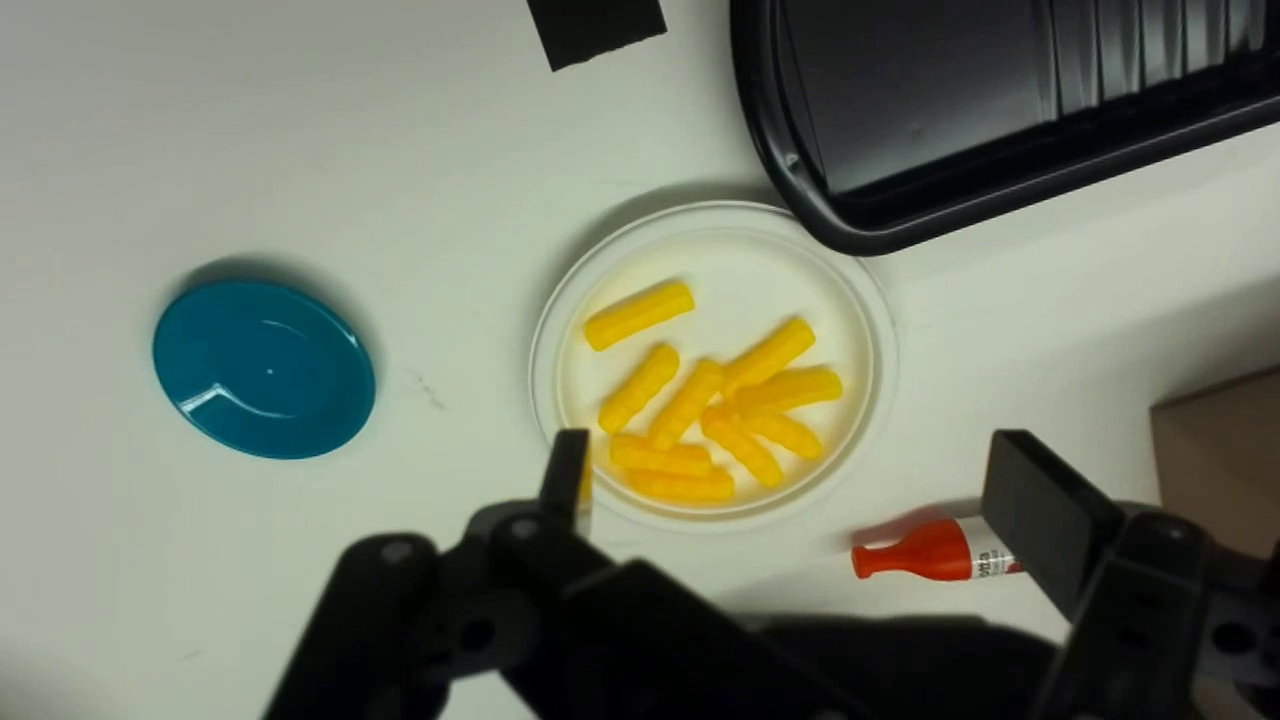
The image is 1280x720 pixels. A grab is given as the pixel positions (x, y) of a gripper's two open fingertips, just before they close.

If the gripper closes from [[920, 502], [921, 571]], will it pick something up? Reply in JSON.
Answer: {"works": true}

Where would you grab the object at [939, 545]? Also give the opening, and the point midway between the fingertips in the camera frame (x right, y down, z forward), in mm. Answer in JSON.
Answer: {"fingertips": [[838, 559], [995, 527]], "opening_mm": 88, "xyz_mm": [152, 101, 412]}

